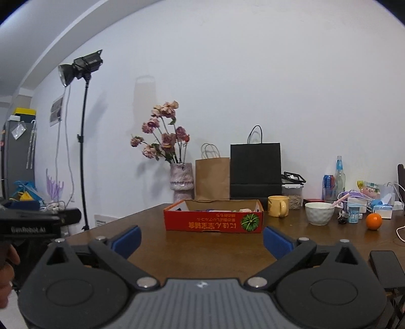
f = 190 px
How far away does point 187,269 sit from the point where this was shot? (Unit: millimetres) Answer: Seen from the camera, point 187,269 lies at a depth of 367 mm.
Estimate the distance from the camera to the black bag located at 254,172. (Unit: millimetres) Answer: Judging by eye, the black bag located at 254,172 is 887 mm from the camera.
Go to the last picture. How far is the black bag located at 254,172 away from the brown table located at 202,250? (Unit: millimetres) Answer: The estimated distance from the brown table located at 202,250 to the black bag located at 254,172 is 543 mm.
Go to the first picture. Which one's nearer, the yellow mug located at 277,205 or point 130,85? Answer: From the camera's viewpoint, the closer of the yellow mug located at 277,205 and point 130,85 is the yellow mug located at 277,205.
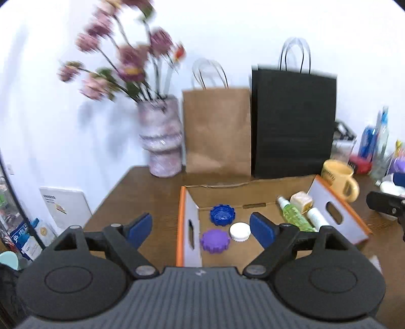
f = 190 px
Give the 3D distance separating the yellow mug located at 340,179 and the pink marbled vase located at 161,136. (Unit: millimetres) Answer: distance from the yellow mug located at 340,179 to the pink marbled vase located at 161,136 is roughly 504 mm
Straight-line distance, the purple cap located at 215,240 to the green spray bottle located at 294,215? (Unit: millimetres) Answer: Going straight from the purple cap located at 215,240 to the green spray bottle located at 294,215 covers 173 mm.
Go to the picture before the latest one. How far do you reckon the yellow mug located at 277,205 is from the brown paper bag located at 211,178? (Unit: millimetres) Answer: The distance separating the yellow mug located at 277,205 and the brown paper bag located at 211,178 is roughly 399 mm.
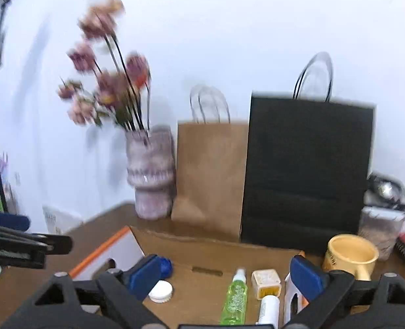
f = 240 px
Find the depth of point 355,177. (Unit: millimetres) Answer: Seen from the camera, point 355,177 lies at a depth of 399 mm.
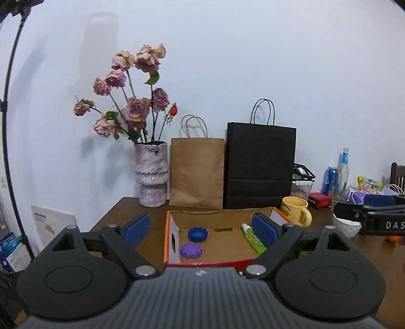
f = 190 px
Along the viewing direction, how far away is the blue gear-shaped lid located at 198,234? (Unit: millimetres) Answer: The blue gear-shaped lid located at 198,234 sits 494 mm from the camera.
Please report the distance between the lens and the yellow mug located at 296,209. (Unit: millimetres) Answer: The yellow mug located at 296,209 sits 551 mm from the camera.
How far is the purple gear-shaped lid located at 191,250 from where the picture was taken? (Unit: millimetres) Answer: The purple gear-shaped lid located at 191,250 lies at roughly 424 mm from the camera.
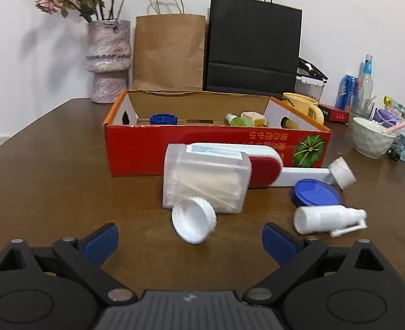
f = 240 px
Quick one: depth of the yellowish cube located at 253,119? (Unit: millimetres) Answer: The camera depth at the yellowish cube located at 253,119 is 478 mm.
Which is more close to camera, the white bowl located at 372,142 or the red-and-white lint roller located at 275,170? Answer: Looking at the white bowl located at 372,142 and the red-and-white lint roller located at 275,170, what sits nearer the lens is the red-and-white lint roller.
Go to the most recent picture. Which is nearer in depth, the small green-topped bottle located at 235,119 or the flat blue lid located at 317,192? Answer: Between the small green-topped bottle located at 235,119 and the flat blue lid located at 317,192, the one that comes first in depth is the flat blue lid.
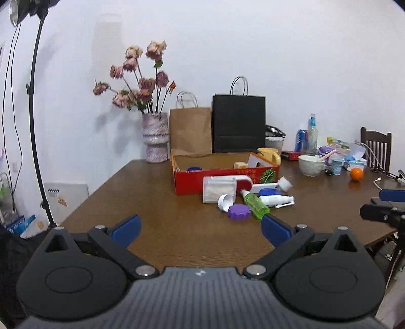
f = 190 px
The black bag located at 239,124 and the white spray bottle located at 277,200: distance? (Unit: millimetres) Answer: The white spray bottle located at 277,200 lies at a distance from the black bag located at 239,124 of about 511 mm.
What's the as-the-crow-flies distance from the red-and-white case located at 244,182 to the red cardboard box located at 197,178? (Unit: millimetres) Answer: Going straight from the red-and-white case located at 244,182 to the red cardboard box located at 197,178 covers 131 mm.
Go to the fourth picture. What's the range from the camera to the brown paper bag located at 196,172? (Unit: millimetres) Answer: Judging by eye, the brown paper bag located at 196,172 is 708 mm from the camera.
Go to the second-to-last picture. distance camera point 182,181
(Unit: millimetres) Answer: Judging by eye, point 182,181 is 227 mm from the camera.
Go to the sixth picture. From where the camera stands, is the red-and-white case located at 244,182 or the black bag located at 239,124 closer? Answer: Of the red-and-white case located at 244,182 and the black bag located at 239,124, the lower depth value goes to the red-and-white case.
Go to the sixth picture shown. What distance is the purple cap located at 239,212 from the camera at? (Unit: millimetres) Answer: The purple cap located at 239,212 sits 404 mm from the camera.
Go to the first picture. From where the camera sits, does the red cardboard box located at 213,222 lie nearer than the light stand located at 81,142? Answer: Yes.
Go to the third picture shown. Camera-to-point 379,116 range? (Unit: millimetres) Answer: Point 379,116 has a depth from the camera of 447 mm.
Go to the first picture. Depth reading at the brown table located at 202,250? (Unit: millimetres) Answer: The distance between the lens and the brown table located at 202,250 is 460 mm.
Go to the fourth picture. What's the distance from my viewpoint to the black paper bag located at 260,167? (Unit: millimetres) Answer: Measured from the camera, the black paper bag located at 260,167 is 655 mm away.
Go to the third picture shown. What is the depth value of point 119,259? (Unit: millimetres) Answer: Point 119,259 is at a depth of 401 mm.
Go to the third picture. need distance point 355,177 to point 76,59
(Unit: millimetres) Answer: The distance of point 355,177 from point 76,59 is about 654 mm.
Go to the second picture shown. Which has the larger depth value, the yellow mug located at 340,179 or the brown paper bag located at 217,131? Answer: From the camera's viewpoint, the farther of the yellow mug located at 340,179 and the brown paper bag located at 217,131 is the brown paper bag.
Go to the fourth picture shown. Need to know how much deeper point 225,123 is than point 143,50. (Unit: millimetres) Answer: Point 225,123 sits deeper in the scene than point 143,50, by 340 mm.
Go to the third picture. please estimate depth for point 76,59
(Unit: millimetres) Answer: Judging by eye, point 76,59 is 486 mm from the camera.
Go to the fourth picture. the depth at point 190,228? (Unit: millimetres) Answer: Point 190,228 has a depth from the camera of 539 mm.
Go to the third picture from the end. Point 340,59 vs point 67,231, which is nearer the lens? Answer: Checking point 340,59 against point 67,231, the one with less depth is point 67,231.
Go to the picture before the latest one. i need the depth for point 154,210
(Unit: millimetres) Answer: Point 154,210 lies at roughly 248 mm from the camera.
